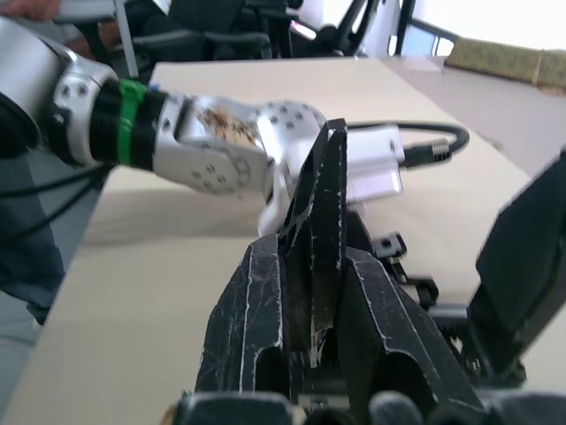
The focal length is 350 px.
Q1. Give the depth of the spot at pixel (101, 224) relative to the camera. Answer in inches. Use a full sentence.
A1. From the viewpoint of this photo, the spot at pixel (101, 224) is 10.3 inches away.

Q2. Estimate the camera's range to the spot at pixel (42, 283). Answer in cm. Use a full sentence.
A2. The spot at pixel (42, 283) sits 80.7 centimetres from the camera.

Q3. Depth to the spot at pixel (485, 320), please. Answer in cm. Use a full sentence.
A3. The camera sees the spot at pixel (485, 320) at a depth of 10.0 centimetres.

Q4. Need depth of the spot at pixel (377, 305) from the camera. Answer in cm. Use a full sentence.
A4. The camera sees the spot at pixel (377, 305) at a depth of 6.6 centimetres.

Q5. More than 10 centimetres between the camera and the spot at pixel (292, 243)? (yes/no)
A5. no

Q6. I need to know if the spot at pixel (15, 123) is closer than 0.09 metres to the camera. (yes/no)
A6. no

